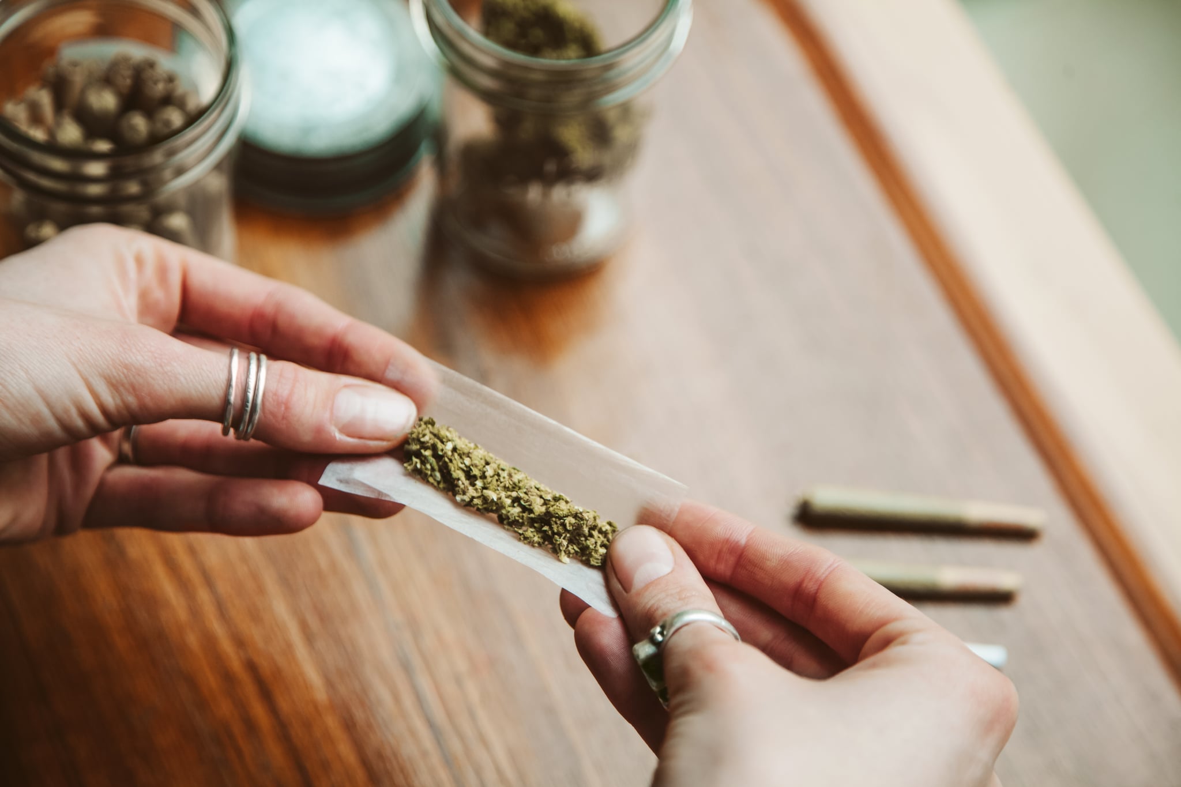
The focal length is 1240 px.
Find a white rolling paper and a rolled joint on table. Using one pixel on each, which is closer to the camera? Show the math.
White rolling paper: at (536, 460), depth ≈ 30.0 cm
Rolled joint on table: at (914, 512), depth ≈ 33.9 cm
Compare the depths: 30.0 < 33.9
Closer to the camera: white rolling paper
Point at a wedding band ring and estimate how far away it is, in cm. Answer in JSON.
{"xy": [662, 635], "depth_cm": 26.3}
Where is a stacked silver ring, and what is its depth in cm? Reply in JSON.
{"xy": [247, 394], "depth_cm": 27.2}
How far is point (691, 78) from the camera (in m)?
0.390
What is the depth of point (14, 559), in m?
0.316
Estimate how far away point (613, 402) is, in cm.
35.0
